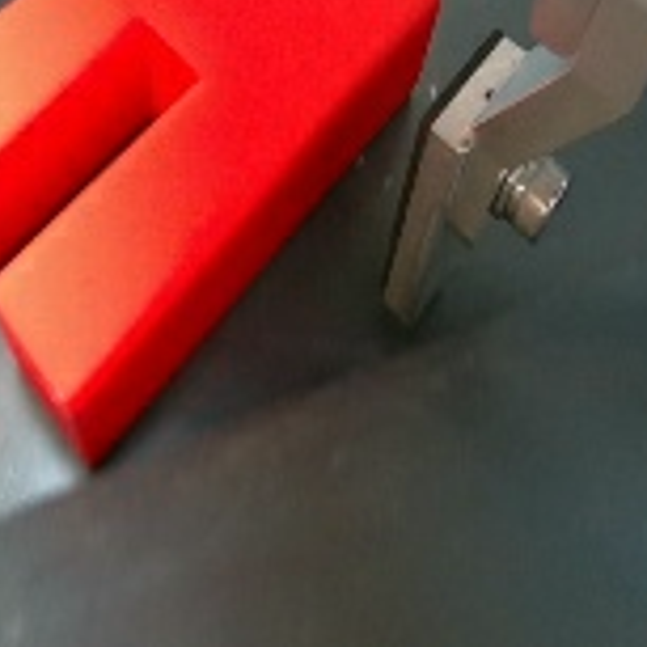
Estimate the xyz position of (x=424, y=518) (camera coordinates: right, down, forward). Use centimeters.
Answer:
(1.3, 1.9, 9.1)

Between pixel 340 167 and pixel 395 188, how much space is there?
0.016 meters

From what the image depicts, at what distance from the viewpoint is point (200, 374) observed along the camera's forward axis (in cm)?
12.9

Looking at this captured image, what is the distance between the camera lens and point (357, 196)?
0.149 m

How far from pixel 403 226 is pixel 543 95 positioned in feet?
0.112

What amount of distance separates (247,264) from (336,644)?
0.062m

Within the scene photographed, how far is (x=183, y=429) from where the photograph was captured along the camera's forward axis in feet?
0.411

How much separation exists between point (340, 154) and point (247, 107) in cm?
2.4

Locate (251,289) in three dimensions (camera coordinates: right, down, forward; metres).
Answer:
(-0.015, -0.005, 0.135)

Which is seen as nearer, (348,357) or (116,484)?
(116,484)

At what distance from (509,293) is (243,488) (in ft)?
0.235

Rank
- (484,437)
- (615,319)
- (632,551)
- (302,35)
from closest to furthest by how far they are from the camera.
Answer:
(632,551), (484,437), (615,319), (302,35)

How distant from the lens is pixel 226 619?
0.266 ft

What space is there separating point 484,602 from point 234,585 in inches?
1.16

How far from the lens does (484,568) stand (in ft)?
0.270

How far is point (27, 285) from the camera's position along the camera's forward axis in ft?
0.338

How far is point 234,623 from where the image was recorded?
8.0 cm

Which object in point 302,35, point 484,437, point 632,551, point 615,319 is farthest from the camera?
point 302,35

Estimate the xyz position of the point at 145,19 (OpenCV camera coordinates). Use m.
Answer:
(-0.036, -0.046, 0.127)

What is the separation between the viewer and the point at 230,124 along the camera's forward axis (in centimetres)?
12.0

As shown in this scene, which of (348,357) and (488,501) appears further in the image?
(348,357)

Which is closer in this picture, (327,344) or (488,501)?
(488,501)

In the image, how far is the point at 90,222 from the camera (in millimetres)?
109
